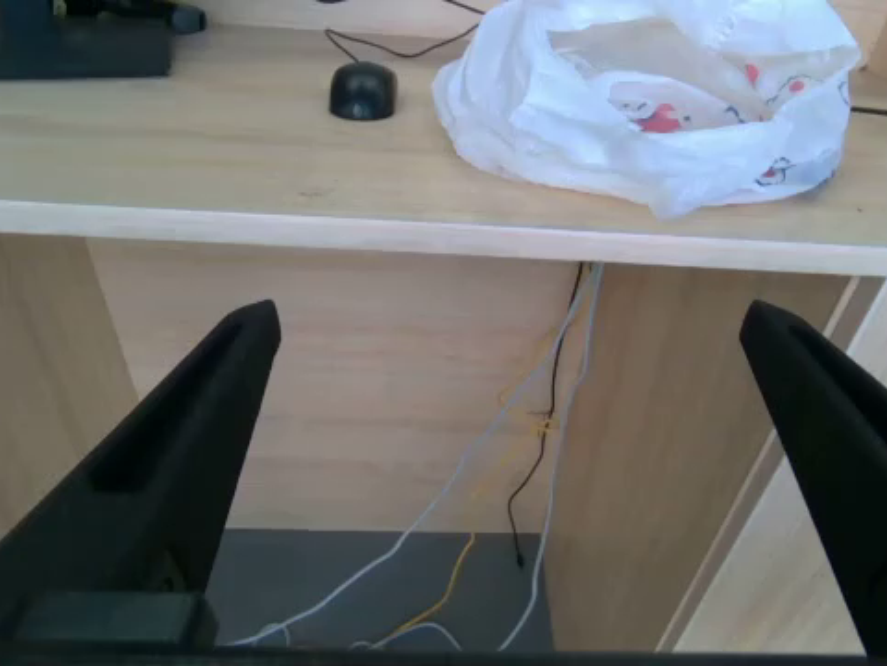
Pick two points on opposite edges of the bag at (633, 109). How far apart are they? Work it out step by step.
Real span ≈ 27.7 cm
Edges: (437, 109), (849, 109)
Apparent span = 849 - 437 = 412 px
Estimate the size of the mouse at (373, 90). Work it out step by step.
Real span ≈ 4.8 cm
Edges: (331, 90), (396, 90)
Apparent span = 396 - 331 = 65 px
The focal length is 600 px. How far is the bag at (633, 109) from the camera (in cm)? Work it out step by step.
Depth = focal length * real span / apparent span = 600 * 27.7 / 412 = 40.3 cm
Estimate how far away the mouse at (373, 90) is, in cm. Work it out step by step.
Depth = focal length * real span / apparent span = 600 * 4.8 / 65 = 44.3 cm
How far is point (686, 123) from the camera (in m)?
0.43
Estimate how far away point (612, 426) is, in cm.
77.1
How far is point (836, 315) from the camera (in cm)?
37.3
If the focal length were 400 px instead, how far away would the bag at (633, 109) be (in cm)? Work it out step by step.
Depth = focal length * real span / apparent span = 400 * 27.7 / 412 = 26.9 cm
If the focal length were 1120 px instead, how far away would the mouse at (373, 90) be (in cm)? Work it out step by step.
Depth = focal length * real span / apparent span = 1120 * 4.8 / 65 = 82.7 cm
